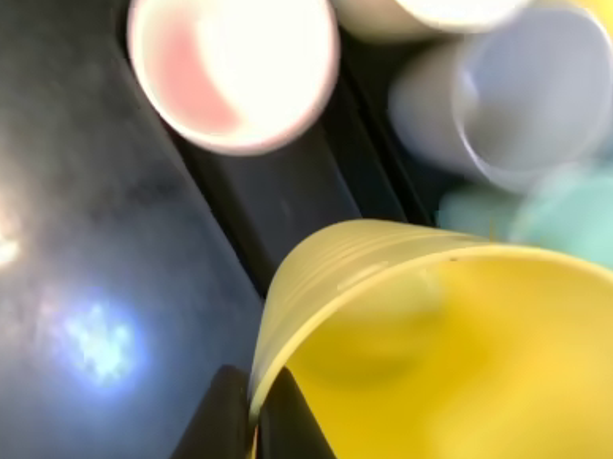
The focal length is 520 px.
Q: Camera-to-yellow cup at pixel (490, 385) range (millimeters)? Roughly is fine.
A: 136
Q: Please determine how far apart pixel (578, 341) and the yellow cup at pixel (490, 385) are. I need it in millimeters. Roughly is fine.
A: 29
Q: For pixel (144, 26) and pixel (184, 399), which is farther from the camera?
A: pixel (184, 399)
